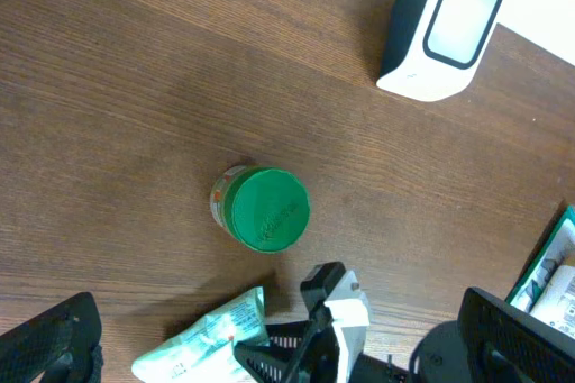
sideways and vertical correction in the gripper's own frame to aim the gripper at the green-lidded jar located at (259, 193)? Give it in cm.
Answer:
left: 1.7 cm, down: 5.8 cm
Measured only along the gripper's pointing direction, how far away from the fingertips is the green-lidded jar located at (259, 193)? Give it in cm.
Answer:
approx. 17.3 cm
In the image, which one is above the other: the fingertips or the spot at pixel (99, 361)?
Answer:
the fingertips
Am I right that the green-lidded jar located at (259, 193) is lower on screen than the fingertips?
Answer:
no
